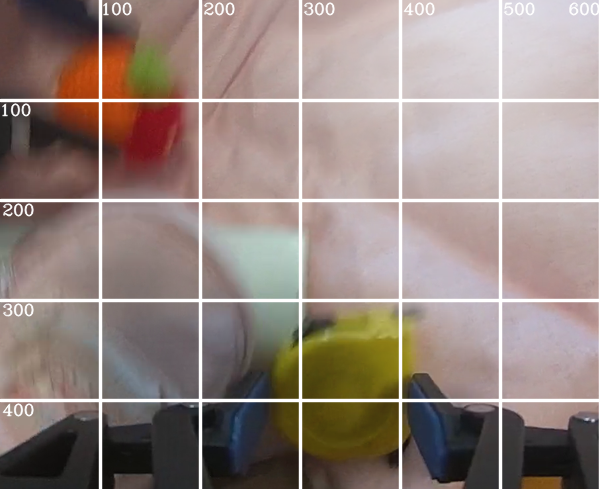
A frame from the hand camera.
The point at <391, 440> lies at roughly 12.5 centimetres from the camera.
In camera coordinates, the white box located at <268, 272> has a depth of 16.7 centimetres.
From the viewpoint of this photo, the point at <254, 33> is 20.4 centimetres away.
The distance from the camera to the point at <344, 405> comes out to 12.5 centimetres.
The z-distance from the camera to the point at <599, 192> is 17.6 centimetres.
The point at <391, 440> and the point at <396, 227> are 8.9 centimetres apart.
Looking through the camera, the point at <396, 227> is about 19.0 centimetres away.
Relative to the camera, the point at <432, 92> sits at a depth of 18.8 centimetres.
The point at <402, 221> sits 19.0 centimetres from the camera.
